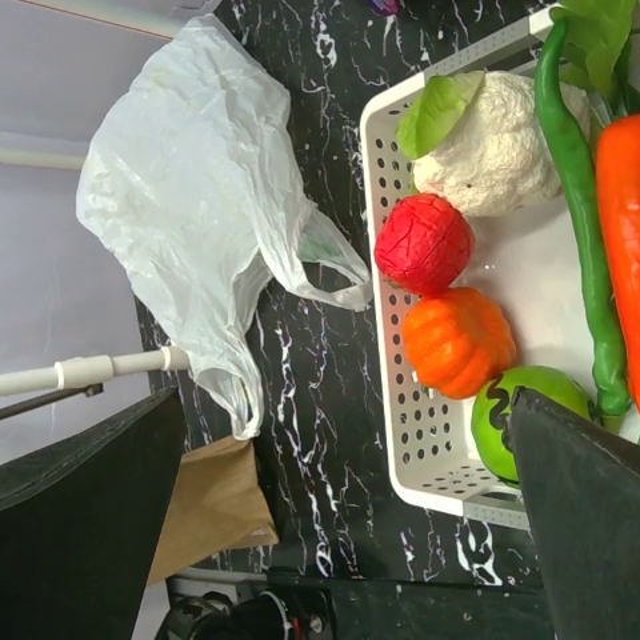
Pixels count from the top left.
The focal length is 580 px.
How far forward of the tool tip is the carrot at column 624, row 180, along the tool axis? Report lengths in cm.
Projected onto the approach axis, the distance from the fingertips to the carrot at column 624, row 180 comes to 17.5 centimetres.
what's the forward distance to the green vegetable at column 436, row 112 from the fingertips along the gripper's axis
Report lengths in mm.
The green vegetable at column 436, row 112 lies ahead of the gripper tips, along the gripper axis, by 217 millimetres.
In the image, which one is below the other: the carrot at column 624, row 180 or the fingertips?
The fingertips appear below the carrot at column 624, row 180 in the image.
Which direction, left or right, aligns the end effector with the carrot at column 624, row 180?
The carrot at column 624, row 180 is positioned to the gripper's right.
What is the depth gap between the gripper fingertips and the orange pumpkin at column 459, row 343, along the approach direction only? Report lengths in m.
The orange pumpkin at column 459, row 343 lies ahead of the gripper tips, along the gripper axis, by 0.159 metres.
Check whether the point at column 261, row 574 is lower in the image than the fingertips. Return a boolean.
True.
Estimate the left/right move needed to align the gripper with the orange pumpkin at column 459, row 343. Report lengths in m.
The side offset from the fingertips to the orange pumpkin at column 459, row 343 works out to 0.075 metres to the right.
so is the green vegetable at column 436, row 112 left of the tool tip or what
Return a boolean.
false
